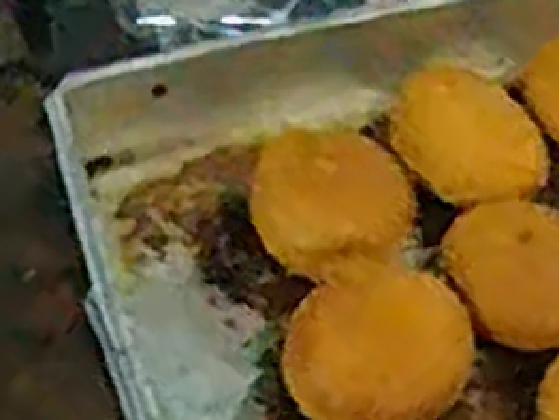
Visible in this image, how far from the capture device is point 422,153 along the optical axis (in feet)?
2.20

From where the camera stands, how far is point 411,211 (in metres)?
0.67

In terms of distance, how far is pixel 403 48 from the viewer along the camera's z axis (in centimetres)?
72.8

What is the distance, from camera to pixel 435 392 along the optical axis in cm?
60.6

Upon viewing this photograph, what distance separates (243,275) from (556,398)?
0.536ft

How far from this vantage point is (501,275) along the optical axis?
646 millimetres

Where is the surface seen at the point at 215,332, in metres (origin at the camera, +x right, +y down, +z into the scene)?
(-0.029, 0.056, 0.657)

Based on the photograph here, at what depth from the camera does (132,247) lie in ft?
2.22

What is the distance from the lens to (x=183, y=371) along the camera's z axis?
64.6 cm

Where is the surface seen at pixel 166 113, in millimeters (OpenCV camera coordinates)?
(-55, -47, 705)

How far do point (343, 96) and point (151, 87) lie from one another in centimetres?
10.0

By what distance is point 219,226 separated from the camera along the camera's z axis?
2.260ft

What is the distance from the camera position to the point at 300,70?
0.72 metres

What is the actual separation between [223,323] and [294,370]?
5.2 cm

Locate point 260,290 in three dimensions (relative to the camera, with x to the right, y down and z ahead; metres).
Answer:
(-0.008, 0.038, 0.670)

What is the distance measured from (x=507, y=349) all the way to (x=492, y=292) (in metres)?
0.03
